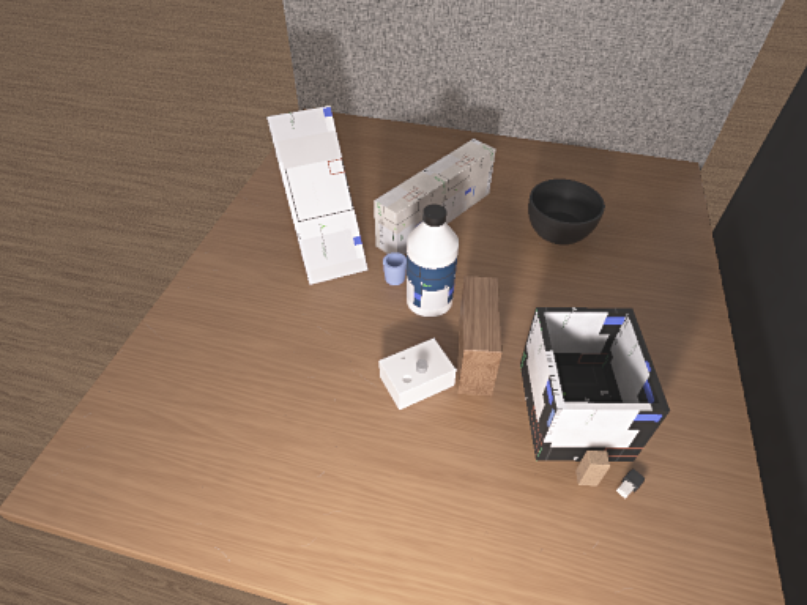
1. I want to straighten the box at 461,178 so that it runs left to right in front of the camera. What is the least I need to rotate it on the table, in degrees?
47 degrees.
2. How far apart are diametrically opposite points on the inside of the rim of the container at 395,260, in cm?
2.6 cm.
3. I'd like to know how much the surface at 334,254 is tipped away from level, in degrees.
52 degrees.
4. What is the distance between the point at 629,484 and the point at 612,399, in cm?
11.0 cm.
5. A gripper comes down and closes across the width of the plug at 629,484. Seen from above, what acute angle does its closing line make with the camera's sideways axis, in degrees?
48 degrees.
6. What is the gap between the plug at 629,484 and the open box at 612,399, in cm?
1.3 cm.
